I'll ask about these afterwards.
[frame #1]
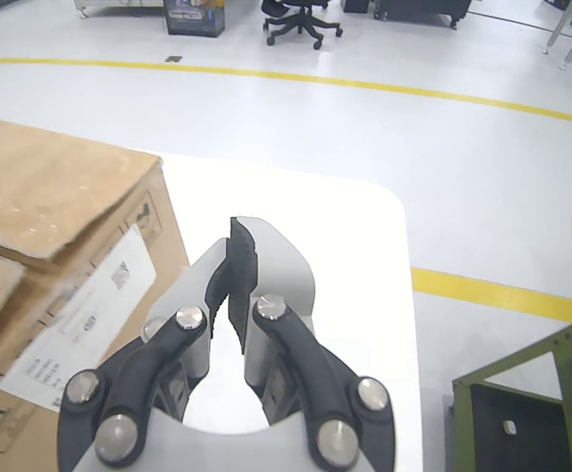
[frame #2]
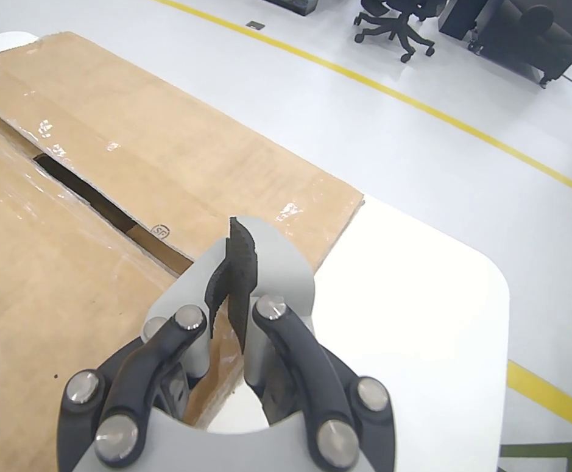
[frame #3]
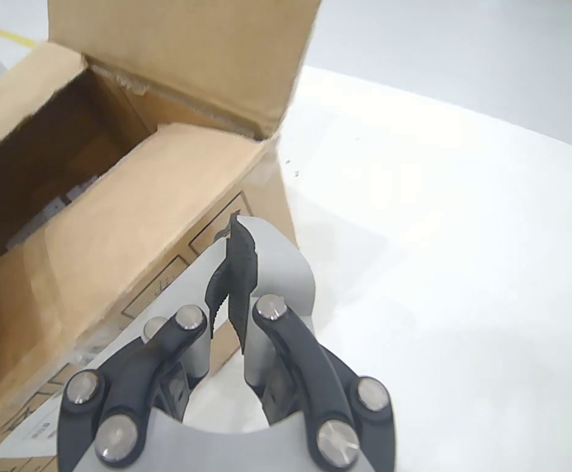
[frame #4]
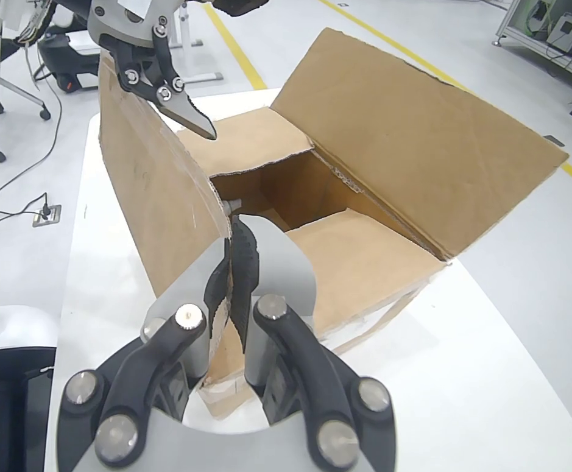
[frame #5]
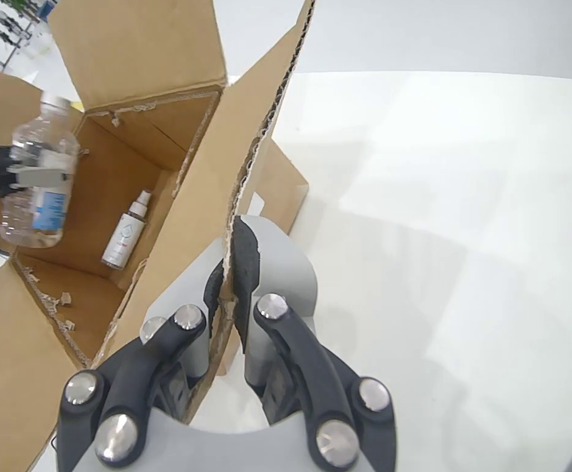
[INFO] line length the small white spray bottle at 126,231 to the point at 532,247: 17 in
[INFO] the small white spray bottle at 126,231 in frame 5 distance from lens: 16 in
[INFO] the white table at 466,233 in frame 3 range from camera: 10 in
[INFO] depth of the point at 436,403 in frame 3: 8 in
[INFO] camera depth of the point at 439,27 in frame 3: 54 in
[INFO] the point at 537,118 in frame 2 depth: 90 in
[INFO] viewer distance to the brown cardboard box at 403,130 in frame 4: 13 in
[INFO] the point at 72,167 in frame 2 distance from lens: 6 in
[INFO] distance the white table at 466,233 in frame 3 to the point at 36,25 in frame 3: 154 in
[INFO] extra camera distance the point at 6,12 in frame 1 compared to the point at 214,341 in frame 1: 97 in
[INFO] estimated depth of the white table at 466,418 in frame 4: 14 in
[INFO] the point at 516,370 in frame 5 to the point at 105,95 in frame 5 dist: 18 in
